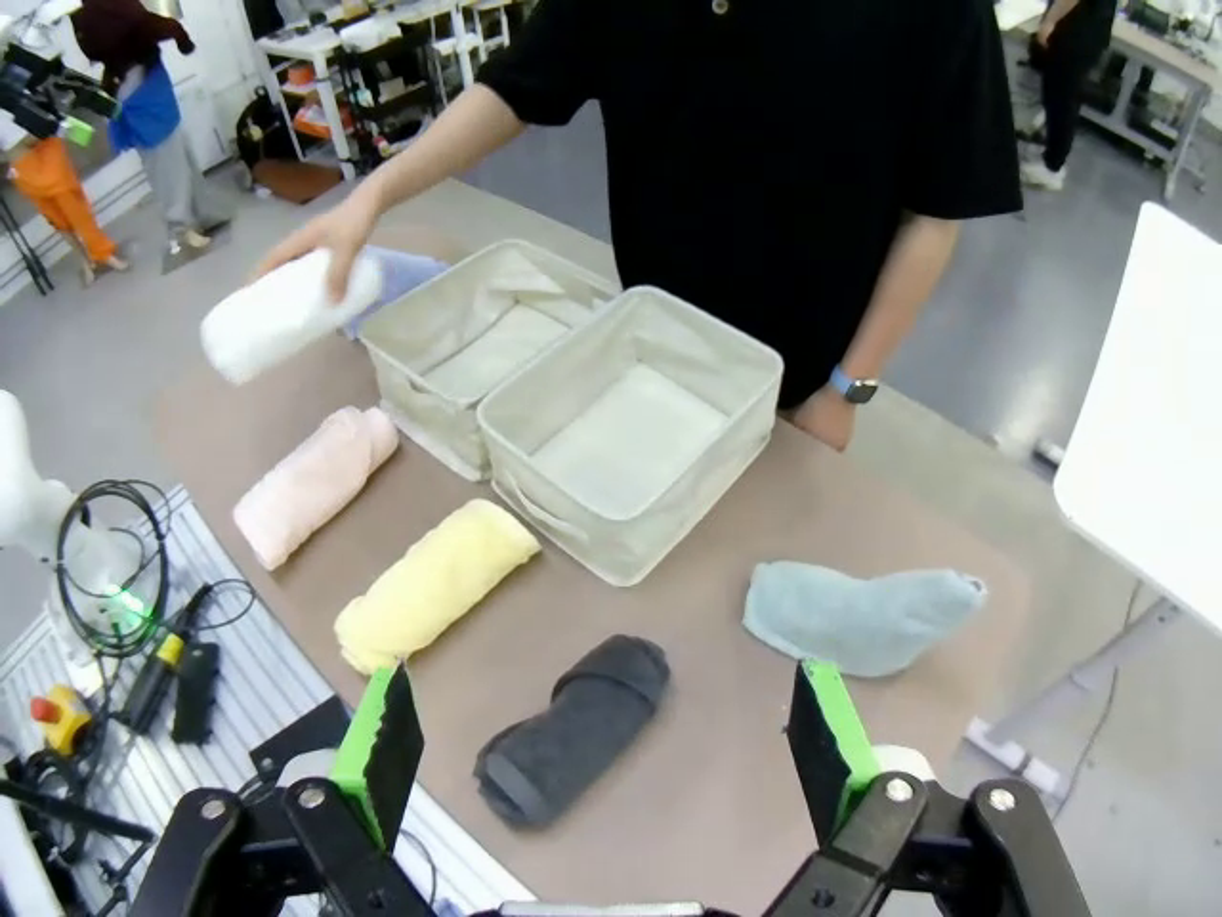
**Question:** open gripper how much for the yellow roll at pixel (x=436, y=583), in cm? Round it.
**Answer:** Roughly 9 cm

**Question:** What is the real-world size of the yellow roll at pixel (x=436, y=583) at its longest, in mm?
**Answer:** Roughly 229 mm

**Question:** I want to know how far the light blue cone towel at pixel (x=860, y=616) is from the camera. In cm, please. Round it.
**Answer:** Roughly 58 cm

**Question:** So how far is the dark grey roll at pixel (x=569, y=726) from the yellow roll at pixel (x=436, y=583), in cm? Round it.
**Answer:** Roughly 20 cm

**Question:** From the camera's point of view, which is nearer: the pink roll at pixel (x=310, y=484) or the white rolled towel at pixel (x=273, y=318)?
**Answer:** The white rolled towel

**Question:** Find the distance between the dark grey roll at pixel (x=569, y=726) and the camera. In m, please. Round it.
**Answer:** Roughly 0.57 m

